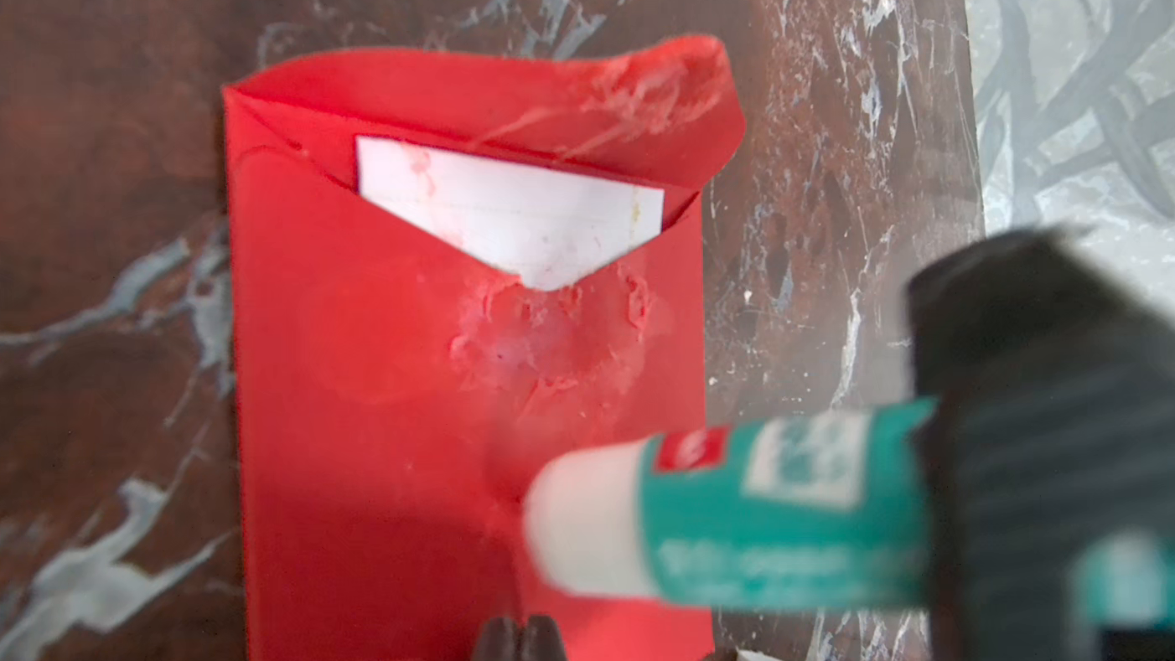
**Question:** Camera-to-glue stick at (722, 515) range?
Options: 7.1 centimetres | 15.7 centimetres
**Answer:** 7.1 centimetres

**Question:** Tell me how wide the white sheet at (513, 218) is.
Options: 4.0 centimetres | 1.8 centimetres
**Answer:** 1.8 centimetres

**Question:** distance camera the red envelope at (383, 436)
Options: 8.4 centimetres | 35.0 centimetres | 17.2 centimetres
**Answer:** 8.4 centimetres

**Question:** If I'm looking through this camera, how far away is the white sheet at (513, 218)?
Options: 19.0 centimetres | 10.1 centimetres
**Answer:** 10.1 centimetres

